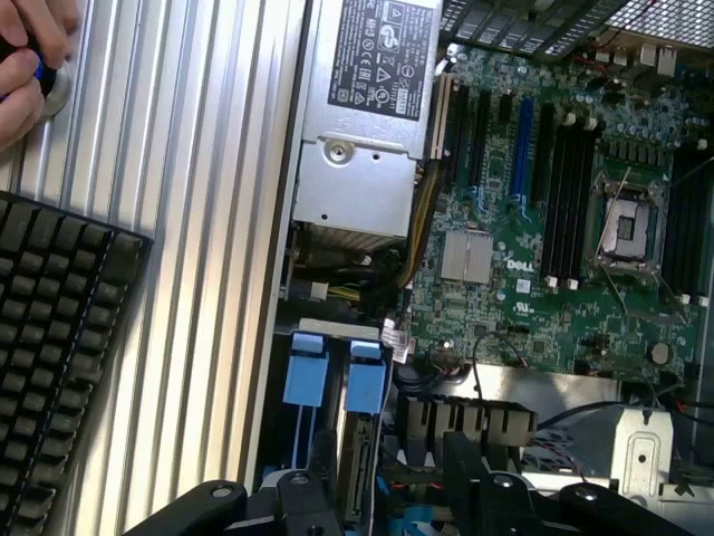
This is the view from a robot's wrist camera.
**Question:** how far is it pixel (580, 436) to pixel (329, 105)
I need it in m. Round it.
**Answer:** ~0.32 meters

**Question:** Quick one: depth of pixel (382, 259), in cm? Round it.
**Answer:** ~37 centimeters

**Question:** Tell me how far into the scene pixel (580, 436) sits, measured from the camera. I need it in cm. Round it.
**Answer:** ~36 centimeters

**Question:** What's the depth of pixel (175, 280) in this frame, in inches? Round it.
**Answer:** ~15 inches

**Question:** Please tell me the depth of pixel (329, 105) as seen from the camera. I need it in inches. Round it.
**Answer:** ~9 inches

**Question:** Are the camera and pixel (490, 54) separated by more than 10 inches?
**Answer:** Yes

